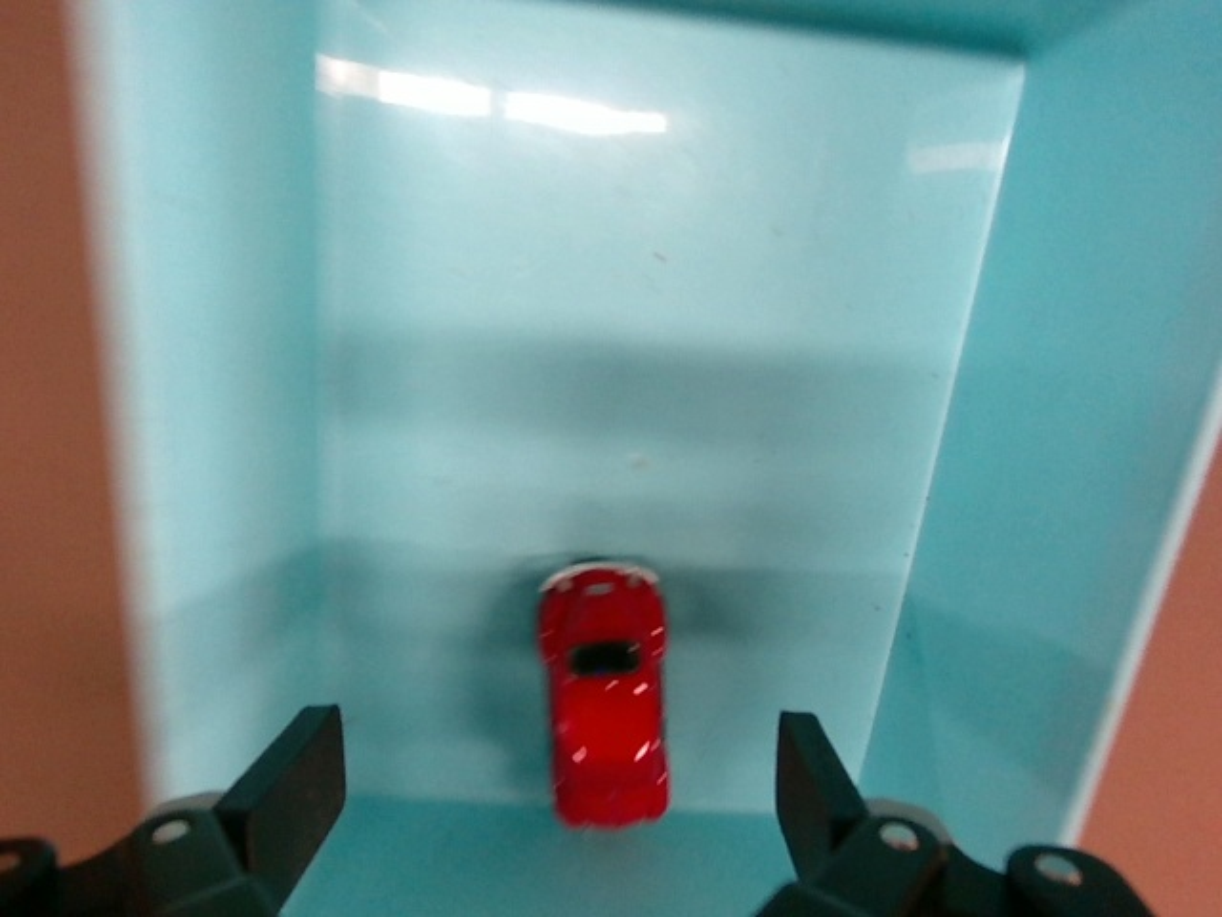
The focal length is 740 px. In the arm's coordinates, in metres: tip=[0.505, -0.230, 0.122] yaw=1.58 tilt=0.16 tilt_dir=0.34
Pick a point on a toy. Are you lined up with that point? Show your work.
Toy: at (600, 610)
Where the gripper would land: (566, 556)
Offset right in the image ~ 0.011 m
Offset up in the image ~ -0.011 m
Image right, in the arm's axes = (cos(yaw), sin(yaw)) = (cos(1.58), sin(1.58)) = (-0.009, 1.000)
Image up, in the arm's axes = (-sin(yaw), cos(yaw)) = (-1.000, -0.009)
Move = offset right * image right + offset up * image up = 0.011 * (-0.009, 1.000) + (-0.011) * (-1.000, -0.009) = (0.011, 0.011) m
Target = tip + move = (0.505, -0.230) + (0.011, 0.011) = (0.516, -0.219) m
Distance to move = sqrt(0.011**2 + 0.011**2) = 0.016 m
Lined up (within 0.02 m)? 0.016 < 0.02, so yes
